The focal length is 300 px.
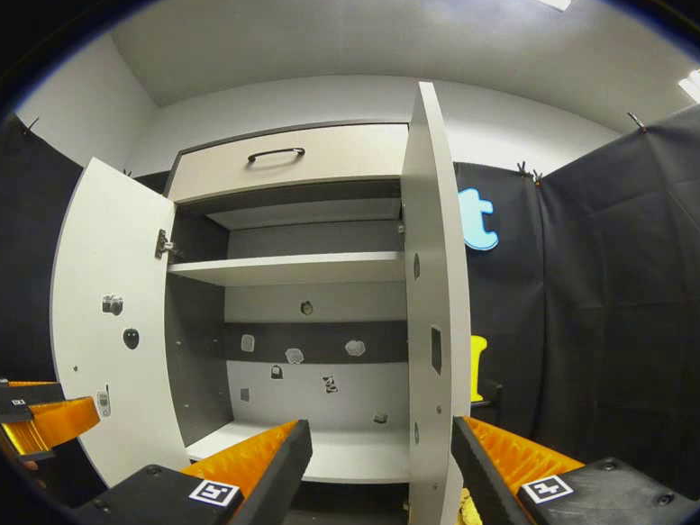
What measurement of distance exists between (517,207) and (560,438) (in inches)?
40.00

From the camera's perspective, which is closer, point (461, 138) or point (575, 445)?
point (575, 445)

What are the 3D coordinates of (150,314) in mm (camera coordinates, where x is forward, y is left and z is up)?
(403, 344, -88)

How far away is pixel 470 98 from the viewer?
1.433 meters

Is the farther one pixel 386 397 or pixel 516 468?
pixel 386 397

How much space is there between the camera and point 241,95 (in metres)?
1.371

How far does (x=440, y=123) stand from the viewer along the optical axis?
0.221 m

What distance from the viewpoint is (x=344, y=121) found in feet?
1.719

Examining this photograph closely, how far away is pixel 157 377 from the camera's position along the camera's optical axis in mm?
383

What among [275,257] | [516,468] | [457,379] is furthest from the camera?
[275,257]

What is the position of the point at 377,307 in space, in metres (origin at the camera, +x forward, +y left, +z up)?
(0.702, -0.068, -0.125)

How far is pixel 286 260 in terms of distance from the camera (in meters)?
0.466

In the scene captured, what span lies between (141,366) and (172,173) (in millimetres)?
421

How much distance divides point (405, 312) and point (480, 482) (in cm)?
63.6

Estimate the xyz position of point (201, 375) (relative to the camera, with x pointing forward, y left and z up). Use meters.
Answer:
(0.539, 0.340, -0.270)

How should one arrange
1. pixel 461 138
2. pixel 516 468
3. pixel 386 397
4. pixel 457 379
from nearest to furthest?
pixel 516 468
pixel 457 379
pixel 386 397
pixel 461 138

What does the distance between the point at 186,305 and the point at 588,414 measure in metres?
1.159

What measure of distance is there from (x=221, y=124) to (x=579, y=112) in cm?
256.7

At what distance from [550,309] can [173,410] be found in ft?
3.901

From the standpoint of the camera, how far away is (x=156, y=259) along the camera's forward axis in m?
0.431

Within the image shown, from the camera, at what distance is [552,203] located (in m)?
0.980

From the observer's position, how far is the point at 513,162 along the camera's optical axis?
1162 mm

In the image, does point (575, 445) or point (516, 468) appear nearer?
point (516, 468)
